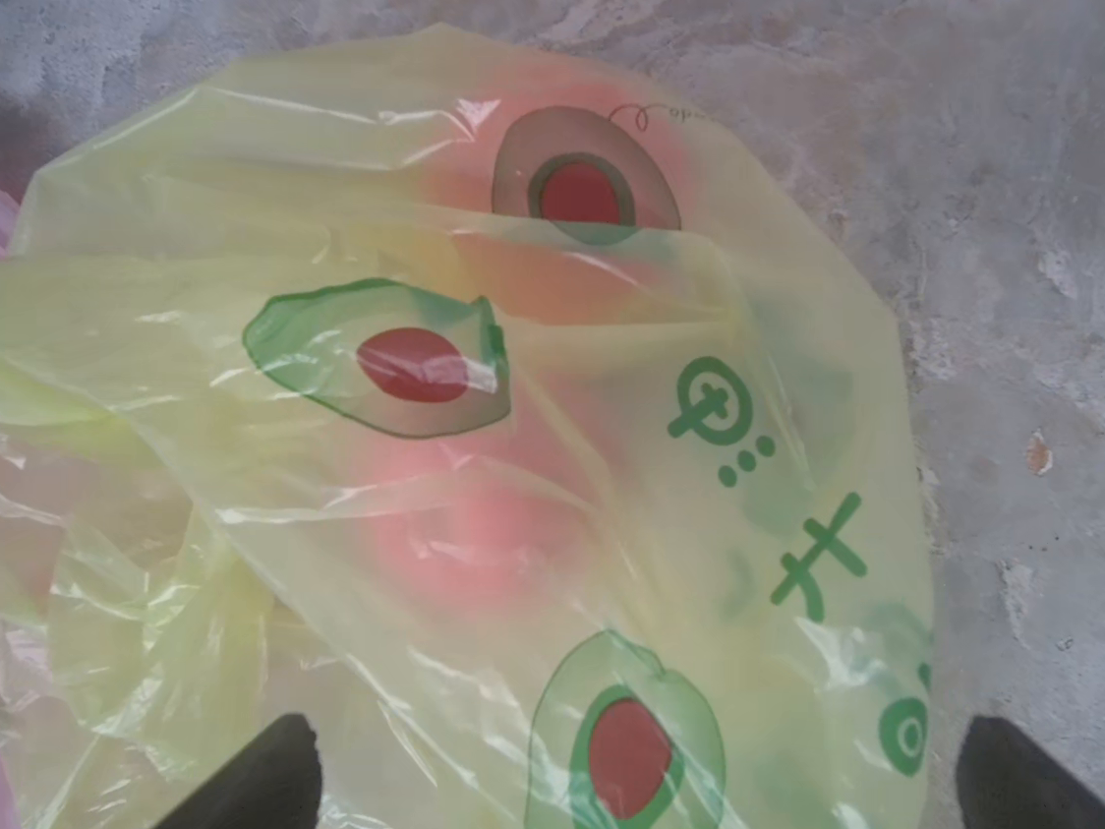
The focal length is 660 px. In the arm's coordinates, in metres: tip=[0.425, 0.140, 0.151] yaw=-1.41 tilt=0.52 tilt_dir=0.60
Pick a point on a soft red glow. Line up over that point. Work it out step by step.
Soft red glow: at (476, 517)
Spot straight below the gripper: (671, 673)
Error right in the picture ≈ -0.036 m
Error up in the picture ≈ 0.024 m
Picture right, in the arm's axes = (cos(yaw), sin(yaw)) = (cos(-1.41), sin(-1.41)) = (0.160, -0.987)
Picture up, in the arm's axes = (-sin(yaw), cos(yaw)) = (0.987, 0.160)
Move = error right × picture right + error up × picture up = -0.036 × (0.160, -0.987) + 0.024 × (0.987, 0.160) = (0.018, 0.039) m
Target = tip + move = (0.425, 0.140) + (0.018, 0.039) = (0.443, 0.179) m
Length of the move = √(0.018² + 0.039²) = 0.043 m
Already lined up (within 0.02 m)? 0.043 ≥ 0.02, so no
